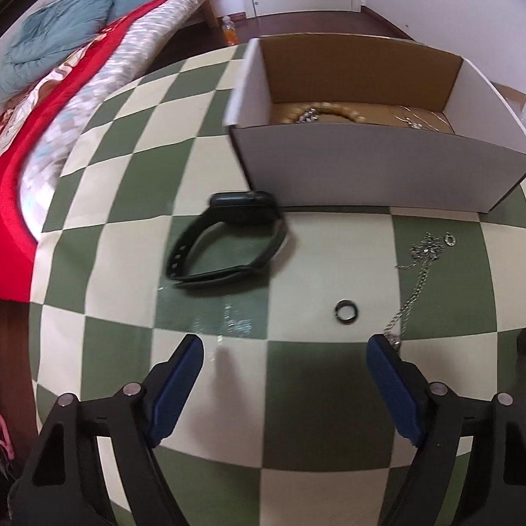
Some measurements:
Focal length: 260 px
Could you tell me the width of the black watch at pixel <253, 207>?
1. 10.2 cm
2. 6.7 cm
2
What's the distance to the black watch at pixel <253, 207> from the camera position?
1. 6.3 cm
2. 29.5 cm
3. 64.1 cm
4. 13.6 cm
4
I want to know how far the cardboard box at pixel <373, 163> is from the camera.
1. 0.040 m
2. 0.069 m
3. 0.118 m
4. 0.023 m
3
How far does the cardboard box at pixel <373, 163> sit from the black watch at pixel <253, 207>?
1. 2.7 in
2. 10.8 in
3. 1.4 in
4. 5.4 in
1
